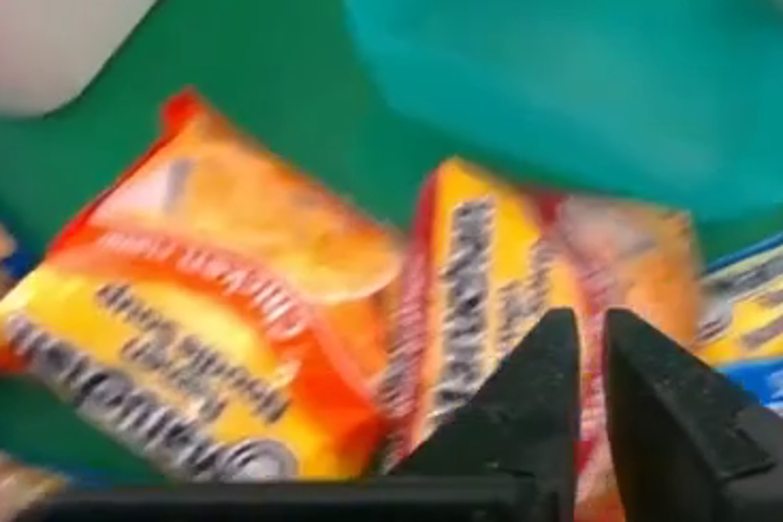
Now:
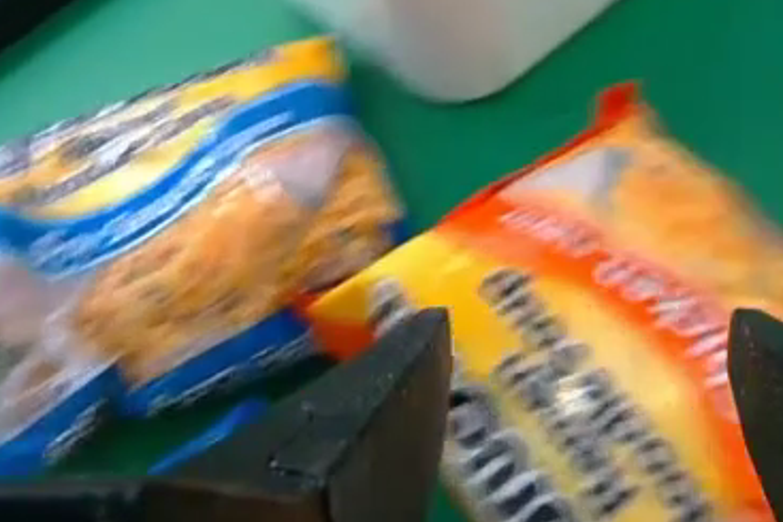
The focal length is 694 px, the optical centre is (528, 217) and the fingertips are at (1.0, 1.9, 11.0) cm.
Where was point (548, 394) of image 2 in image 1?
[161, 358]
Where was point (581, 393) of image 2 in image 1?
[182, 351]
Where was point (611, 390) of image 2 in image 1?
[201, 344]
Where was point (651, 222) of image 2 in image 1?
[213, 215]
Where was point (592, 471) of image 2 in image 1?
[199, 397]
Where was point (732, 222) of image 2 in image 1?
[275, 195]
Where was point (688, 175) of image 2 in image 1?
[239, 166]
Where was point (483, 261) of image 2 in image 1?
[91, 279]
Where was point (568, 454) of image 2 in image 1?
[182, 391]
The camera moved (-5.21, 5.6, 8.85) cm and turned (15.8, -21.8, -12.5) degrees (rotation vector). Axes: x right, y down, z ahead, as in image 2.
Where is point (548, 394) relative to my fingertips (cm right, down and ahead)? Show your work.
In image 1: (161, 358)
Lens distortion: small
Without the rotation = (161, 358) rotated by (-15.8, 21.8, 12.5) degrees = (398, 488)
Parallax in x = 398 - 548 = -150 px
Pixels from centre = 398 - 528 = -130 px
Depth = (focal length * move right - pixels from centre * move ahead) / parallax = (694 * (-5.21) - (-130) * 8.85) / (-150) = (-3615.74 - (-1150.5)) / (-150) = -2465.24 / (-150) = 16.4 cm
Right of the camera = (x - centre x) * depth / focal length = (548 - 528) * 16.4 / 694 = 0.5 cm
Down from the camera = (y - centre y) * depth / focal length = (394 - 217) * 16.4 / 694 = 4.2 cm
Offset = (right, down, depth) - fingertips = (0.5, 4.2, 16.4) - (1.0, 1.9, 11.0) = (-0.5, 2.3, 5.4) cm
If I closed now, would that point be between the fingertips? no
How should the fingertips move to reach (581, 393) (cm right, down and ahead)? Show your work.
In image 1: (182, 351)
Lens distortion: small
Without the rotation = (182, 351) rotated by (-15.8, 21.8, 12.5) degrees = (417, 487)
Parallax in x = 417 - 581 = -164 px
Pixels from centre = 417 - 528 = -111 px
Depth = (focal length * move right - pixels from centre * move ahead) / parallax = (694 * (-5.21) - (-111) * 8.85) / (-164) = (-3615.74 - (-982.35)) / (-164) = -2633.39 / (-164) = 16.1 cm
Right of the camera = (x - centre x) * depth / focal length = (581 - 528) * 16.1 / 694 = 1.2 cm
Down from the camera = (y - centre y) * depth / focal length = (393 - 217) * 16.1 / 694 = 4.1 cm
Offset = (right, down, depth) - fingertips = (1.2, 4.1, 16.1) - (1.0, 1.9, 11.0) = (0.2, 2.2, 5.1) cm
If I closed now, would that point be between the fingertips? no
